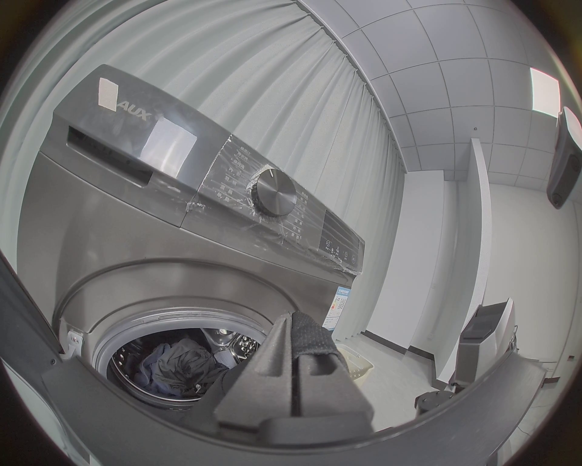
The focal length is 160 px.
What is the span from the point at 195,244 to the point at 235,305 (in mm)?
104

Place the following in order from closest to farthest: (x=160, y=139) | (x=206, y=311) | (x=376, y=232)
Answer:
(x=160, y=139)
(x=206, y=311)
(x=376, y=232)

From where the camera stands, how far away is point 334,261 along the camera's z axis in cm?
28.5

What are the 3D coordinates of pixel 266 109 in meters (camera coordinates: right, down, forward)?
(-0.131, -0.660, 0.714)

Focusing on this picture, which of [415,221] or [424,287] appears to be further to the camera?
[415,221]

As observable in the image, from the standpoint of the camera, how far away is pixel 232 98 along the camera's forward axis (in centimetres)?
59.2

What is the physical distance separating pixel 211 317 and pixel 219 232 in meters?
0.112

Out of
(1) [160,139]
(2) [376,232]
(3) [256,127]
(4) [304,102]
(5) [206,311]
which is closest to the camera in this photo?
(1) [160,139]

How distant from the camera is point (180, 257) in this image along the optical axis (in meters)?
0.145

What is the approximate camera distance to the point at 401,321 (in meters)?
1.667

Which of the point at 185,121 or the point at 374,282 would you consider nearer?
the point at 185,121

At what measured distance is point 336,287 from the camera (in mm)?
322

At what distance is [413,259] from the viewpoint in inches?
73.67

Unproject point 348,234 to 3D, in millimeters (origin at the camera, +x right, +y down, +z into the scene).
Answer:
(125, 6, 330)

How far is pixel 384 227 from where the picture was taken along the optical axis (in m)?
1.789

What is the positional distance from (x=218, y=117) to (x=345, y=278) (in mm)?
805

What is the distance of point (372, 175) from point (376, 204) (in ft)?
1.021

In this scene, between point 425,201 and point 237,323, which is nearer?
point 237,323

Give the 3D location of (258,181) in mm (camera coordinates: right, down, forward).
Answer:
(-37, -58, 173)

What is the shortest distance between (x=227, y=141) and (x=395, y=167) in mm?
2687

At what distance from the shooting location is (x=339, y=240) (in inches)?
12.00

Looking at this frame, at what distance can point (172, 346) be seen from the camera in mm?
306

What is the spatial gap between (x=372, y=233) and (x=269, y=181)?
5.420ft
